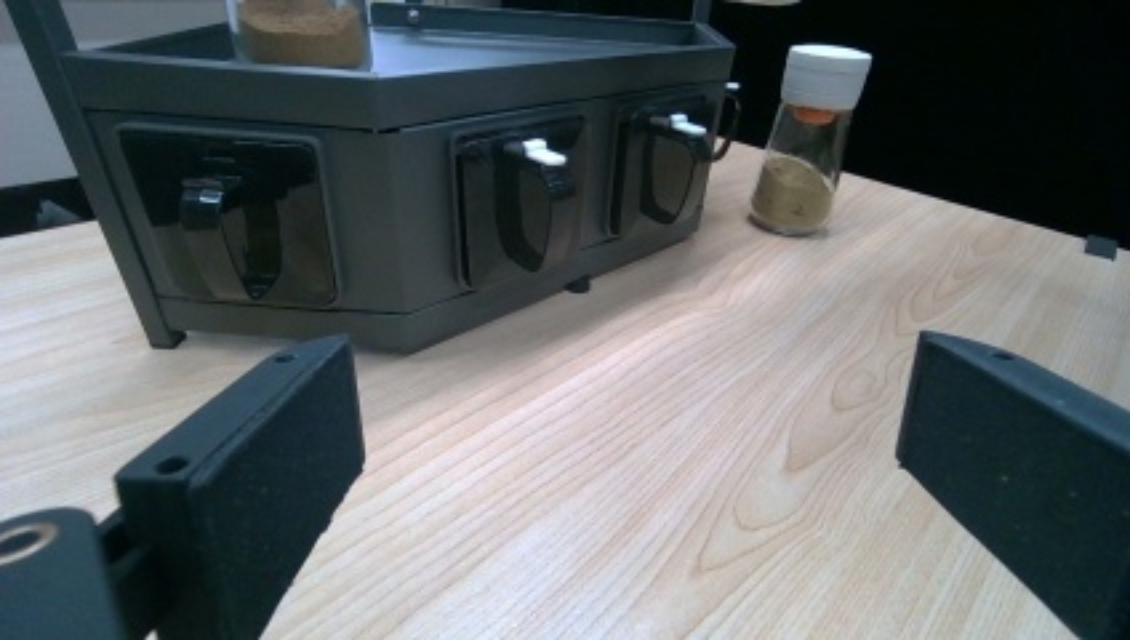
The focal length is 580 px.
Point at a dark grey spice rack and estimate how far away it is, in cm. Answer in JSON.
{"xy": [401, 92], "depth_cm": 27.4}
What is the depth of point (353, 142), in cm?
28.1
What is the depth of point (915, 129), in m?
0.92
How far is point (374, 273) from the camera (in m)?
0.32
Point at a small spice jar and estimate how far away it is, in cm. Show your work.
Pixel: (806, 142)
Opposite edges: (784, 232), (832, 46)
Size in the image = √((832 − 784)² + (232 − 46)²) = 192 px
Actual size ≈ 16.2 cm
Depth = focal length × actual size ÷ size in the image = 580 × 16.2 ÷ 192 = 48.9 cm
